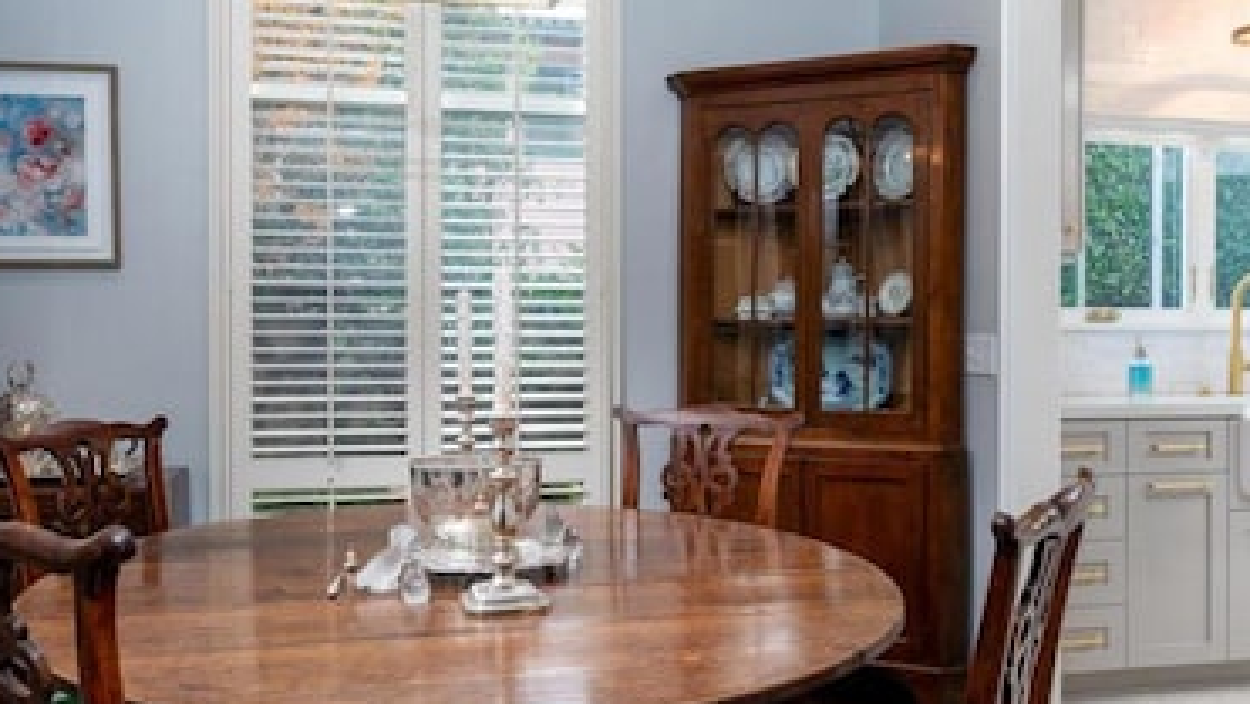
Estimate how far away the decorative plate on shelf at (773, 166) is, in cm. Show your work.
Edges: (774, 126), (774, 204)
Real size ≈ 24.7 cm
Apparent size = 204 - 126 = 78 px
Focal length ≈ 1100 px
Distance from the camera = focal length × real size / apparent size = 1100 × 24.7 / 78 = 348.3 cm
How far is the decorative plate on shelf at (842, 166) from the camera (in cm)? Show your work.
Edges: (838, 130), (838, 200)
Real size ≈ 21.5 cm
Apparent size = 200 - 130 = 70 px
Distance from the camera = focal length × real size / apparent size = 1100 × 21.5 / 70 = 337.9 cm
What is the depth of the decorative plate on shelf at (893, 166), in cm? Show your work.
Edges: (893, 120), (893, 202)
Real size ≈ 24.7 cm
Apparent size = 202 - 120 = 82 px
Distance from the camera = focal length × real size / apparent size = 1100 × 24.7 / 82 = 331.3 cm
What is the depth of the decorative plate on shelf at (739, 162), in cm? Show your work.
Edges: (743, 130), (738, 201)
Real size ≈ 22.7 cm
Apparent size = √((743 - 738)² + (201 - 130)²) = 71 px
Distance from the camera = focal length × real size / apparent size = 1100 × 22.7 / 71 = 351.7 cm
